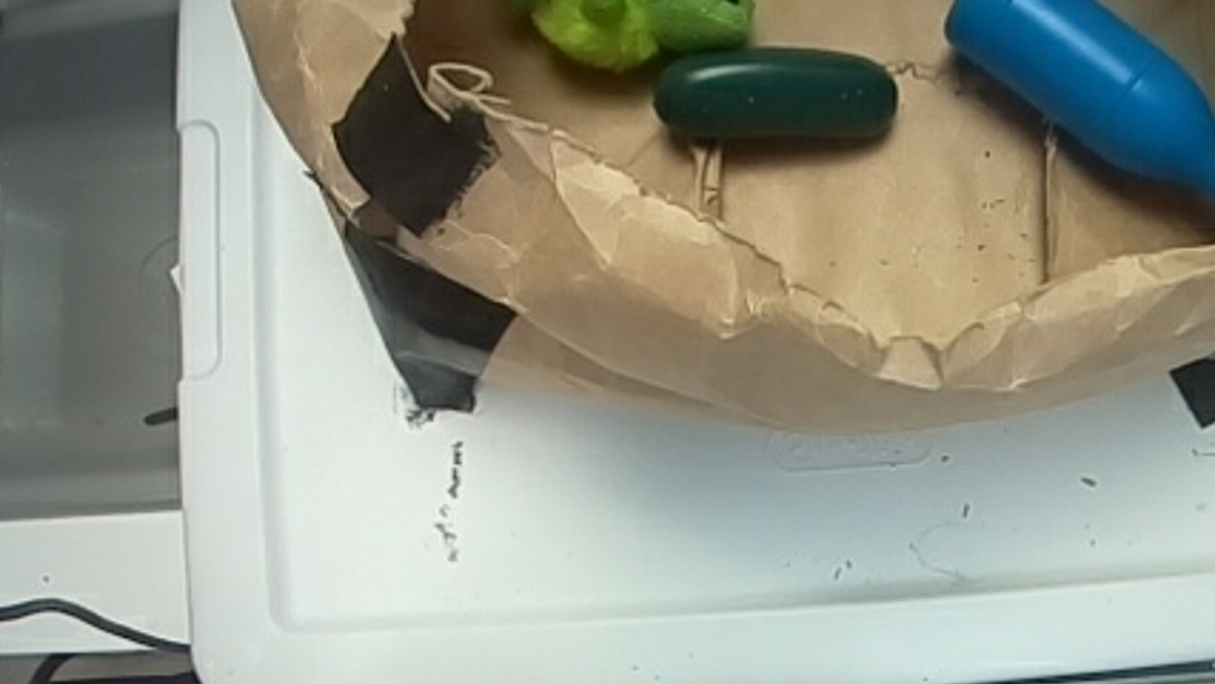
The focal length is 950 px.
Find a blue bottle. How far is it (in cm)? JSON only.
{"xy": [1028, 27], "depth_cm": 25.7}
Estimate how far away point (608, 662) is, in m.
0.278
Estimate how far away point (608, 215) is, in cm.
16.2
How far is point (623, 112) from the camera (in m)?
0.289
